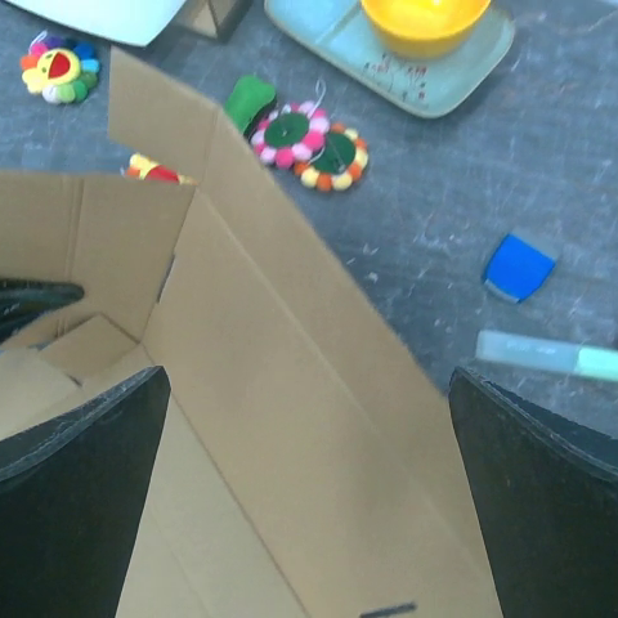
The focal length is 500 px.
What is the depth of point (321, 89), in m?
0.468
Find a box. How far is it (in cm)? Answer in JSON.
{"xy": [310, 492], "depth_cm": 30.0}
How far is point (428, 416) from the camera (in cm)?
21.3
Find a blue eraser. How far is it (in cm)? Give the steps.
Pixel: (523, 263)
Edge pixels: (495, 250), (544, 282)
Apparent size = √((544 − 495)² + (282 − 250)²) = 59 px
True size ≈ 4.4 cm
Distance from the camera = focal length × true size ÷ apparent size = 500 × 4.4 ÷ 59 = 37.3 cm
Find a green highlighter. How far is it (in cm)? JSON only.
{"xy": [560, 357], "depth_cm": 37.7}
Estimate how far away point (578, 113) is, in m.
0.443
